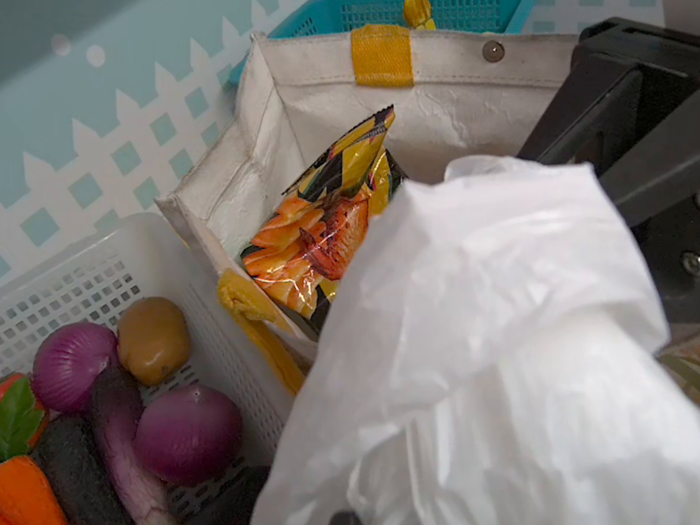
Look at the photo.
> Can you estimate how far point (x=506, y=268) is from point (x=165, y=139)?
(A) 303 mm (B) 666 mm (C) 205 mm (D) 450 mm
(B)
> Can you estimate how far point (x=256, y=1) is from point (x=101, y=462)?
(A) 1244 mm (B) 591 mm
(B)
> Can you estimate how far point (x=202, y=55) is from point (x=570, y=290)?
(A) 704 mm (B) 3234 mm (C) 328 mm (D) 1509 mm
(A)
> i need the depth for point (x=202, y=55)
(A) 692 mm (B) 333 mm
(A)
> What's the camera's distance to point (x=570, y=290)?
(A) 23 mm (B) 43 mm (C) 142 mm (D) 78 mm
(D)
